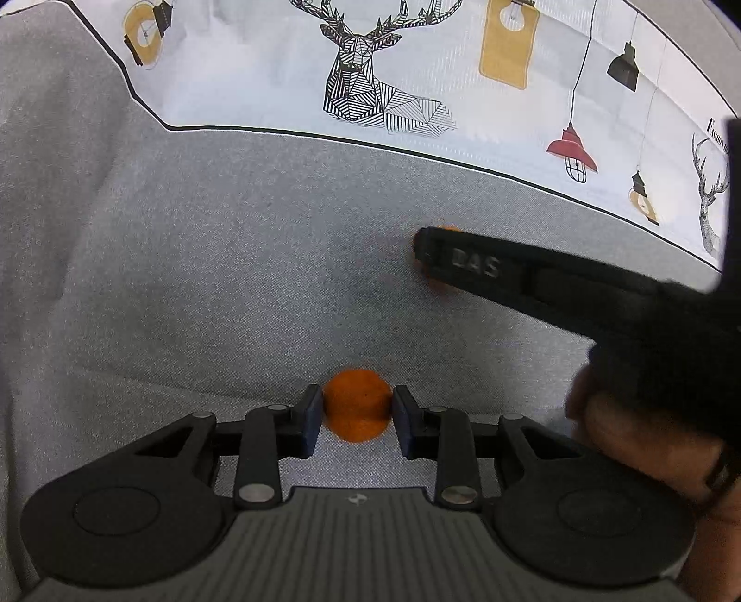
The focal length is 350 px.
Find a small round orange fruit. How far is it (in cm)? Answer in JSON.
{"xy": [355, 404], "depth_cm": 14.1}
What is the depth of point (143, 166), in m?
0.21
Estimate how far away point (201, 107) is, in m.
0.24
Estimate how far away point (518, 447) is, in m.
0.08
